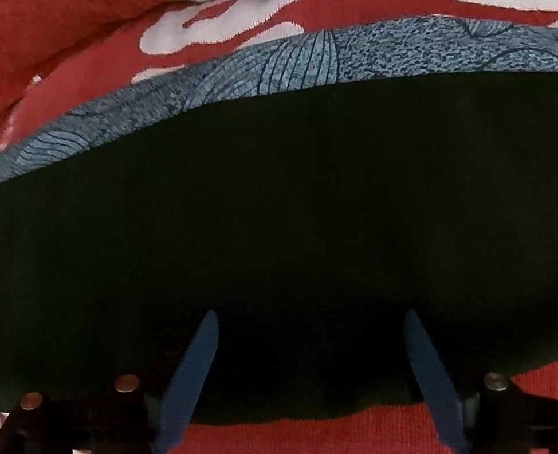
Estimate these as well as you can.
**please estimate depth for point (126, 132)
Measure in metres. Number only.**
0.172

**Range to point (149, 58), in metres? Number only.**
0.222

**Tell me the distance between the camera and point (459, 55). Measure in metres. Number only.**
0.128

**Camera-wise, point (34, 149) or point (338, 274), which is closer?**
point (338, 274)

**0.3 meters: is point (281, 100) farther than that from the camera?**
no

**does point (460, 419) sit further than 0.038 meters away from the lens**
yes

**Report the point-to-point distance between point (34, 149) and point (281, 100). Measure in metres. Number only.**
0.173

